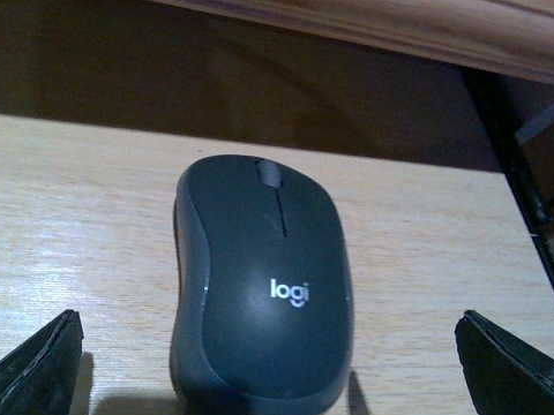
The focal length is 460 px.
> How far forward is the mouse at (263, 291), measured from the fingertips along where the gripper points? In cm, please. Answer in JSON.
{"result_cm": 2.1}
